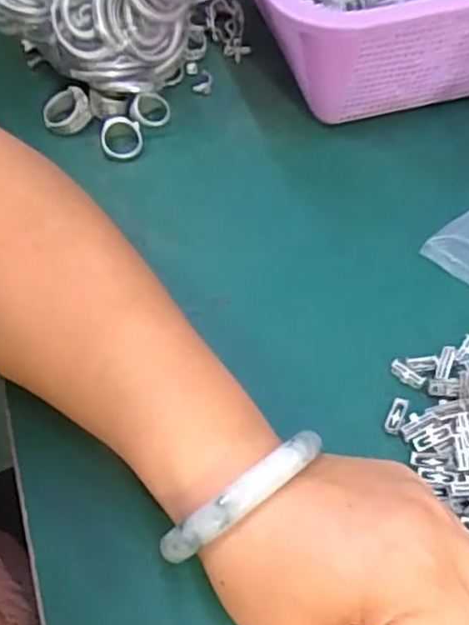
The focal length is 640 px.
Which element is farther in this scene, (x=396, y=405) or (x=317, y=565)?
(x=396, y=405)

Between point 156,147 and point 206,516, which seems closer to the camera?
point 206,516

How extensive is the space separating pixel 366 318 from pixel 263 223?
7.7 centimetres

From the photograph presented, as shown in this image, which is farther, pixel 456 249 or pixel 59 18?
pixel 59 18

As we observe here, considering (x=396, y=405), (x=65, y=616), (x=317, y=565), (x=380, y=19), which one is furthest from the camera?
(x=380, y=19)

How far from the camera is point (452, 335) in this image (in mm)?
302

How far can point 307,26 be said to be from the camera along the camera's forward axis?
0.314 metres

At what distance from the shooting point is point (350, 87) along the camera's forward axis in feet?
1.210

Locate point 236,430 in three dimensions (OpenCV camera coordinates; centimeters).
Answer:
(0.1, 4.1, 21.4)

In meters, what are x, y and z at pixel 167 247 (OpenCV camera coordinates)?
(-0.035, -0.032, 0.342)

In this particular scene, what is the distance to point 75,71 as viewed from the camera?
1.266 feet

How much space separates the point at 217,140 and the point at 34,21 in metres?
0.120

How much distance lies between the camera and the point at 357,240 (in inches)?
13.34

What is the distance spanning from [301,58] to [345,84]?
0.102 feet

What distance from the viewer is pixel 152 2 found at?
1.199 ft

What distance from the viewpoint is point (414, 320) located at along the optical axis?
310mm

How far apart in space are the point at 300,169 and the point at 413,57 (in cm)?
7.9

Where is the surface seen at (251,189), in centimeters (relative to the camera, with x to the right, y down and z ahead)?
(0.9, -6.5, 36.4)

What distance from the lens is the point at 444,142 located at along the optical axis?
15.22 inches

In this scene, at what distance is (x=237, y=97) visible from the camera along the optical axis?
16.13 inches

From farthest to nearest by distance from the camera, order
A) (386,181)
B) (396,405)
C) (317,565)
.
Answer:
(386,181)
(396,405)
(317,565)

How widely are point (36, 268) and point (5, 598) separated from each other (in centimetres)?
12.4

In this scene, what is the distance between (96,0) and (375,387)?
25.4 centimetres
